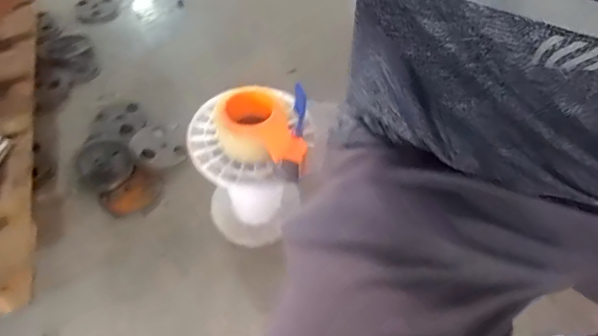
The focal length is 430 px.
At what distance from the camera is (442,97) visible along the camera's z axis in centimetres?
26.2

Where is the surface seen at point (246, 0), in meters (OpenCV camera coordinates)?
(-0.147, -0.473, 1.210)

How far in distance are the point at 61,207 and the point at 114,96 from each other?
0.28 m

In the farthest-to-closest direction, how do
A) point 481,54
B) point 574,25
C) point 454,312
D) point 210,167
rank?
point 210,167
point 454,312
point 481,54
point 574,25

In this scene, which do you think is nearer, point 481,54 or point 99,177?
point 481,54

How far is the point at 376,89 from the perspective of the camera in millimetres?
358

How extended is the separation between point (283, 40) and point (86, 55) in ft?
1.59

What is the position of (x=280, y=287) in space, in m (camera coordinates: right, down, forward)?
(-0.032, 0.206, 0.737)

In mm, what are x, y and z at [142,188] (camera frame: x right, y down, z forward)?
(-302, 40, 825)

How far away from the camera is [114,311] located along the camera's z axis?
0.72m

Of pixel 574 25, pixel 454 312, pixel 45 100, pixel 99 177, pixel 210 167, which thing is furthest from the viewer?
pixel 45 100

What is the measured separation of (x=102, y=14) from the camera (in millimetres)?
1106

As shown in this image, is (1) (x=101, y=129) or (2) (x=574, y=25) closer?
(2) (x=574, y=25)

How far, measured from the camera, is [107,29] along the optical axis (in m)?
1.09

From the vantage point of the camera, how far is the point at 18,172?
2.371 feet

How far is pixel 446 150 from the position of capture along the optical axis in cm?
32.6

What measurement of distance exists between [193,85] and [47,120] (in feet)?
1.07

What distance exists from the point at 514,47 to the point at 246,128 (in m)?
0.43

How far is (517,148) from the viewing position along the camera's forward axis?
27.4cm

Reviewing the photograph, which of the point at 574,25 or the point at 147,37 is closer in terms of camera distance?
the point at 574,25

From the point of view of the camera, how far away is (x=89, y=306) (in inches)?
28.15

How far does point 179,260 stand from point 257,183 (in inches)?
10.34

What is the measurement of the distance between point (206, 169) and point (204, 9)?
2.464 feet
